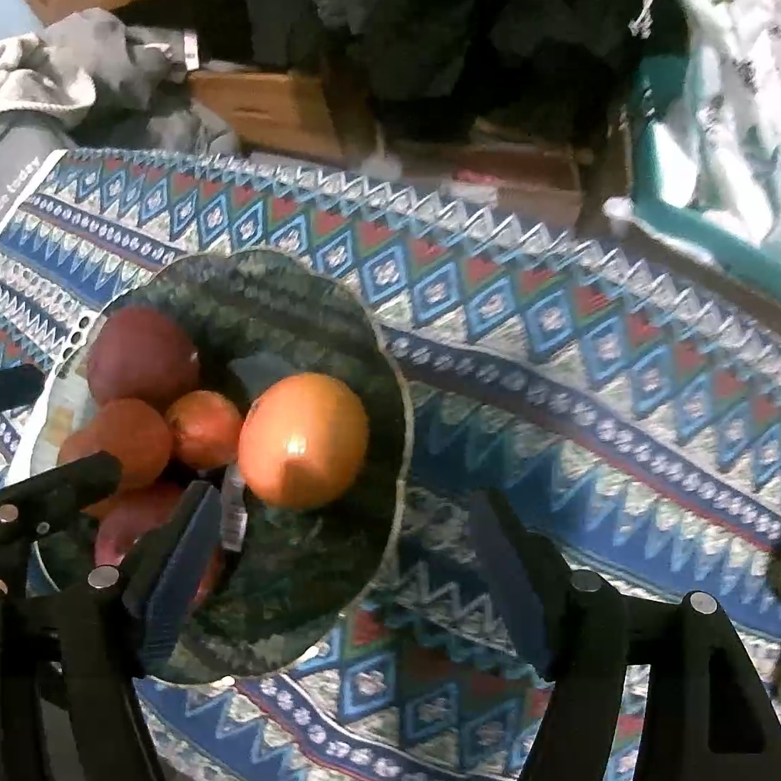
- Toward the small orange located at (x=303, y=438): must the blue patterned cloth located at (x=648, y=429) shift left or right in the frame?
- Left
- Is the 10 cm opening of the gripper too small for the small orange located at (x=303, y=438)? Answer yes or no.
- No
